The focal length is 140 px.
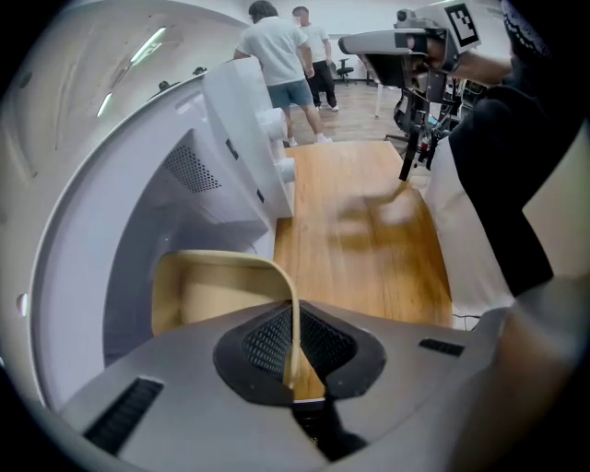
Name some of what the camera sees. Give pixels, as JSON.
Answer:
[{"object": "tan food container", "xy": [220, 286]}]

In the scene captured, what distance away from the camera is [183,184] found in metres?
0.131

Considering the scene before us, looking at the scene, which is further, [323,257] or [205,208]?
[323,257]

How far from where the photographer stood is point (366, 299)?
0.199 m

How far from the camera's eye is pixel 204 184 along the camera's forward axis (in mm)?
133

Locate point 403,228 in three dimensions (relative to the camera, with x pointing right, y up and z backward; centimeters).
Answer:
(21.2, 1.4, -23.3)

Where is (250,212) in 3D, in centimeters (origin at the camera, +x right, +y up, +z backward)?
(-5.9, 3.1, -18.4)

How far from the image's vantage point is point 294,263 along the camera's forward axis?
0.245 metres

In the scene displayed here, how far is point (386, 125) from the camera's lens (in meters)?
1.544

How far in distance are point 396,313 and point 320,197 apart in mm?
262

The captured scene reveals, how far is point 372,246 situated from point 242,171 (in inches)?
9.30

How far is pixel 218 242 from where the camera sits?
230 millimetres

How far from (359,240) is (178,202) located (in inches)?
11.55

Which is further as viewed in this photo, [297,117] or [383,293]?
[297,117]

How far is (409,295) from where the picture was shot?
0.184 meters

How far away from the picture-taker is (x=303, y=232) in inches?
10.54

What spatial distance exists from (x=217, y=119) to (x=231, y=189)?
72 mm

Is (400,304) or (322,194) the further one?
(322,194)
